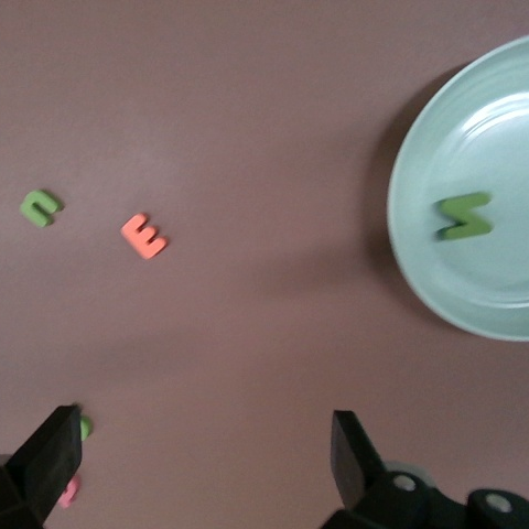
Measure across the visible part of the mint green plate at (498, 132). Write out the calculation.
Physical span ~ 18.3 cm
Edges: (485, 55), (485, 335)
Apparent span = 335 - 55 = 280 px
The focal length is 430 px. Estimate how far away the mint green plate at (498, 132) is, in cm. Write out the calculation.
Distance = focal length * physical span / apparent span = 430 * 18.3 / 280 = 28.1 cm
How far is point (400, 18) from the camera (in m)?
0.28
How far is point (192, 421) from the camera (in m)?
0.37
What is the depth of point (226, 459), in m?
0.37
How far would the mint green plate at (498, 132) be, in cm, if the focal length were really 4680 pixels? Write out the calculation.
Distance = focal length * physical span / apparent span = 4680 * 18.3 / 280 = 305.9 cm
